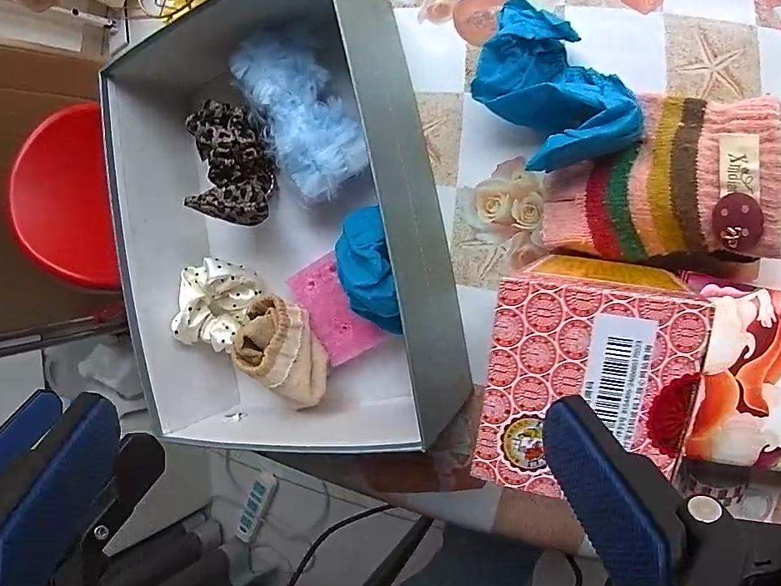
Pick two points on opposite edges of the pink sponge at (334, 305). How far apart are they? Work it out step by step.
Physical span ≈ 7.0 cm
Opposite edges: (310, 264), (362, 353)
Apparent span = √((362 - 310)² + (353 - 264)²) = 103 px
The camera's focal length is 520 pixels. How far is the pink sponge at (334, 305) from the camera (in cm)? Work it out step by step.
Depth = focal length · physical span / apparent span = 520 · 7.0 / 103 = 35.3 cm
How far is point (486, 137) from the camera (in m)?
0.312
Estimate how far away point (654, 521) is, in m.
0.063
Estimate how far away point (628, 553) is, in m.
0.067
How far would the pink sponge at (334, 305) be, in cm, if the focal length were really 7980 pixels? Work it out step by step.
Depth = focal length · physical span / apparent span = 7980 · 7.0 / 103 = 542.3 cm
